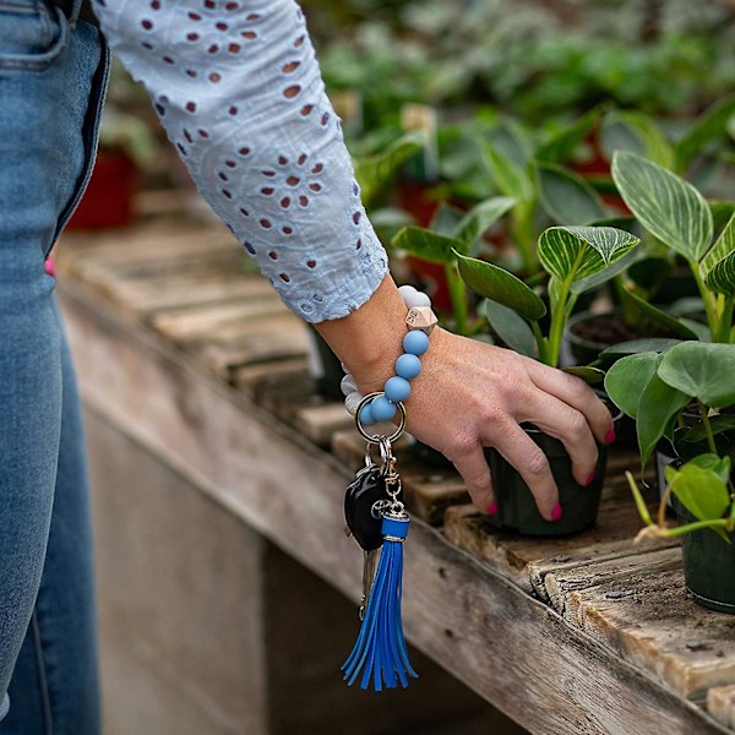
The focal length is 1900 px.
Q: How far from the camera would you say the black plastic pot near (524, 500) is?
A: ~1.225 metres
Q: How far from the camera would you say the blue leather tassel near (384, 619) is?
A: ~1.164 metres
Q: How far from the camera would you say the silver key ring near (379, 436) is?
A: ~1.154 metres
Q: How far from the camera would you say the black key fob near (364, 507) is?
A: ~1.159 metres
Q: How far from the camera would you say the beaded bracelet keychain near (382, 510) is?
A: ~1.161 metres
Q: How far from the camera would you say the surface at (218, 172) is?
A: ~1.011 metres
